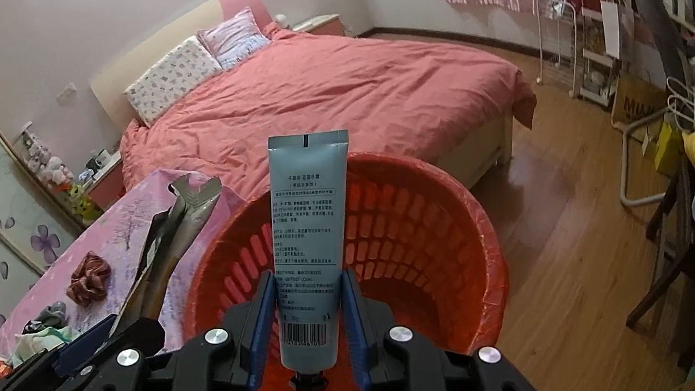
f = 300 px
Question: In this photo, which edge of the scrunchie faces toward the blue tube: right or left?
A. right
B. left
Answer: A.

Question: Which direction, right or left, is a sideways-moving arm going if it passes over the wrapper before the blue tube?
A. left
B. right
Answer: B.

Question: Panning which way, left or right, would carry the cloth near (132, 225) out of view before it ever reaches the centre?
A. left
B. right
Answer: B.

Question: Would the lens need a longer focus distance for the scrunchie than for the blue tube?
A. no
B. yes
Answer: B.

Question: Using clock directions with 12 straight ahead, is the wrapper nearer 3 o'clock or 9 o'clock for someone behind the camera facing the same way?
A. 9 o'clock
B. 3 o'clock
Answer: A.

